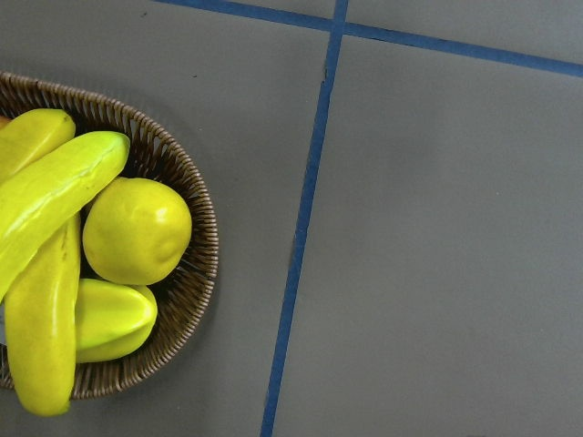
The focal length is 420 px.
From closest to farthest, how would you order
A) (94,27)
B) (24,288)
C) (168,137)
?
(24,288), (168,137), (94,27)

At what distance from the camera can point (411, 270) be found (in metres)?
0.359

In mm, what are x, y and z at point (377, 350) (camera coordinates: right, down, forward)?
(73, 115, 362)

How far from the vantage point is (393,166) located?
35.4 centimetres

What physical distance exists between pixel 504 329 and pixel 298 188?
214 millimetres

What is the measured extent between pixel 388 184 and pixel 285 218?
0.091 meters

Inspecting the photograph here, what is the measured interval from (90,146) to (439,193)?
0.272 metres

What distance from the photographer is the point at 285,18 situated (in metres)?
0.347

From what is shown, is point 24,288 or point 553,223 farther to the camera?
point 553,223

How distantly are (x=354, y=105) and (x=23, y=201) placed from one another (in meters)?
0.249

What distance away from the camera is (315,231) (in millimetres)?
357

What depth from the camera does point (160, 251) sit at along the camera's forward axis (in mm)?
291

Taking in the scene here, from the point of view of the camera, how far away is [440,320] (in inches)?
14.22

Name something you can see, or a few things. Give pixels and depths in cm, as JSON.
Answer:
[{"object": "round yellow fruit", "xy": [137, 228], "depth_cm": 27.9}, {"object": "ridged yellow starfruit", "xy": [109, 319], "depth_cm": 29.6}]

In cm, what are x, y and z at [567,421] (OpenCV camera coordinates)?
(24.0, 18.0, 36.6)

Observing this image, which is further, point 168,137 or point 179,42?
point 179,42

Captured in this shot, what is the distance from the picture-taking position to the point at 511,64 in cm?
35.0

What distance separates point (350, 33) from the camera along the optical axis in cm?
34.8
